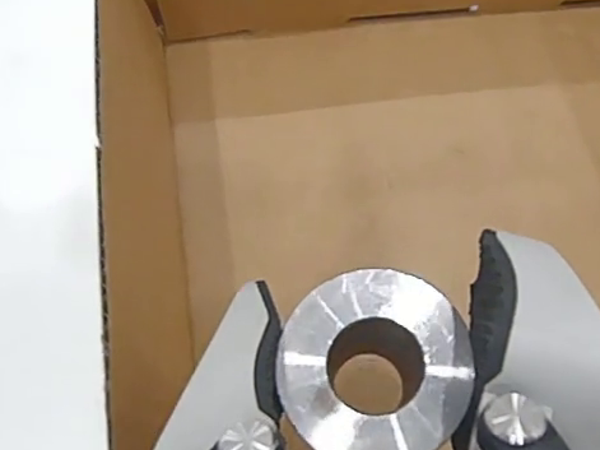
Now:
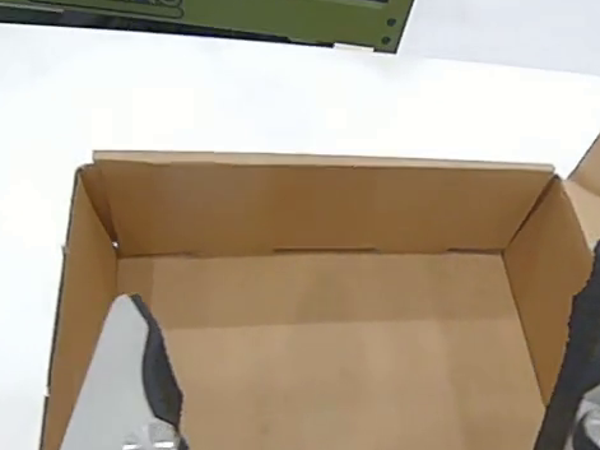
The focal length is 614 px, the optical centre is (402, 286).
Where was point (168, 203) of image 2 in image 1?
out of view
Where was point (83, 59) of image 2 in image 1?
out of view
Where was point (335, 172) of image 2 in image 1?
out of view
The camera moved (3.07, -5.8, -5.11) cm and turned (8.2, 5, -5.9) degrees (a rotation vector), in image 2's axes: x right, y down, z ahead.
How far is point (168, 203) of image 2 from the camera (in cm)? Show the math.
Match in image 1: out of view, so can't triangulate
Depth ≈ 27.1 cm
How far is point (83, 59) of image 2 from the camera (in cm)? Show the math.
Match in image 1: out of view, so can't triangulate
Depth ≈ 36.0 cm
